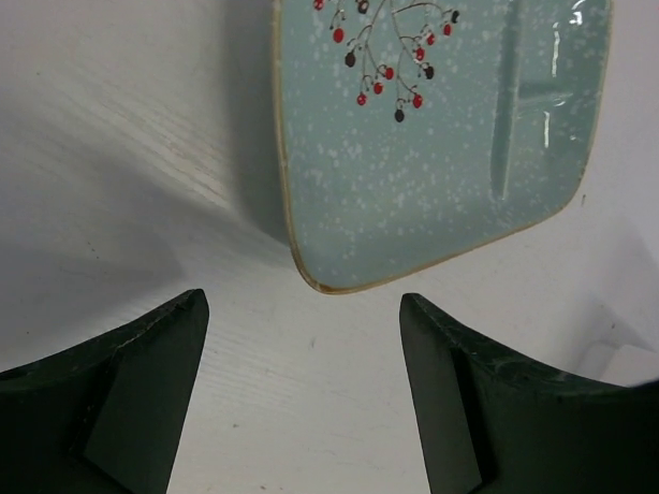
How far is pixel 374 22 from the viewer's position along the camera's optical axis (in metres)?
0.166

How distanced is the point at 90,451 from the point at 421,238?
0.546 feet

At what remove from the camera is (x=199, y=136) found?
0.149 m

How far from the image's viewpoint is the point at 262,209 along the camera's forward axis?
6.75 inches

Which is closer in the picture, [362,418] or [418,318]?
[418,318]

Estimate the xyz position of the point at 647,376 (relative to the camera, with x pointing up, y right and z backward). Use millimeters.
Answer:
(-122, 299, -399)

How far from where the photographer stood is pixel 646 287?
1.614 feet

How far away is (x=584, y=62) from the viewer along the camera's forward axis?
24.2 cm

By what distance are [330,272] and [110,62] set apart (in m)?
0.106

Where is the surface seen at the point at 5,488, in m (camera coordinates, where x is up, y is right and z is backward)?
(-0.035, -0.047, -0.058)

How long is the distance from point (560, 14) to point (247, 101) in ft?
0.575

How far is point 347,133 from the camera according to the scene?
0.175m

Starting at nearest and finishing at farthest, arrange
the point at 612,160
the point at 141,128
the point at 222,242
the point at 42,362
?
the point at 42,362
the point at 141,128
the point at 222,242
the point at 612,160

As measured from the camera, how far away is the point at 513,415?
63 mm

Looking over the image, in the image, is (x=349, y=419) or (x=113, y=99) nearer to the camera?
(x=113, y=99)

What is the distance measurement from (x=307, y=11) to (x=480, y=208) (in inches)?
5.56

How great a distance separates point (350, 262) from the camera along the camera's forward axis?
18.3 centimetres

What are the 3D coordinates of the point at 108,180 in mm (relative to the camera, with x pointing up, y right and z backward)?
(22, -72, -135)

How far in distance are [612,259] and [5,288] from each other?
1.533 ft

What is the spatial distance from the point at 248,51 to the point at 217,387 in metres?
0.136

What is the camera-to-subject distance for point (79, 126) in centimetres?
12.7

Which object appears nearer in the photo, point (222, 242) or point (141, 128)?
point (141, 128)

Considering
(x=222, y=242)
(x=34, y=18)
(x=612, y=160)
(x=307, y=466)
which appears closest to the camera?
(x=34, y=18)
